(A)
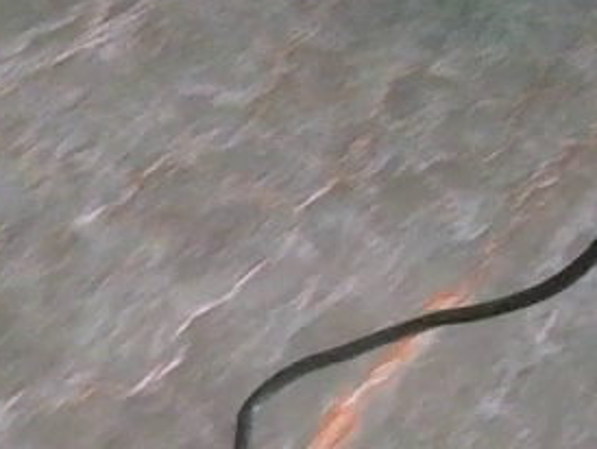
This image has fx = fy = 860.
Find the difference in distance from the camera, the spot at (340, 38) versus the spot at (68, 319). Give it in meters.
~0.05 m

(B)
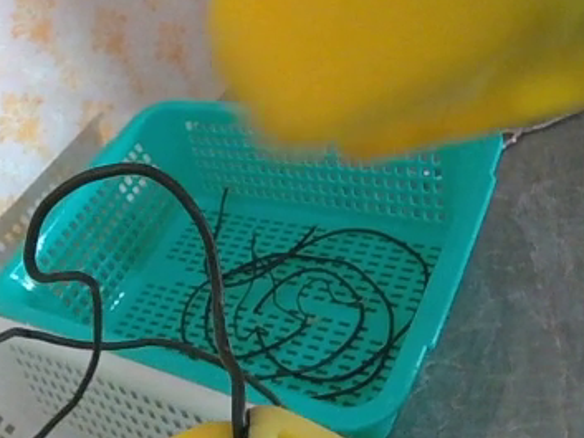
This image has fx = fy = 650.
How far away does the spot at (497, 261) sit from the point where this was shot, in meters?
~0.52 m

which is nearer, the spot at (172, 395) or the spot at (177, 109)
The spot at (172, 395)

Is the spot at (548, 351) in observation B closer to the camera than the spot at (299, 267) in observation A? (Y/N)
N

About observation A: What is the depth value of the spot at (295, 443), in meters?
~0.14 m

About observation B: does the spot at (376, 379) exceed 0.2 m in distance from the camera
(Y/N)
Y

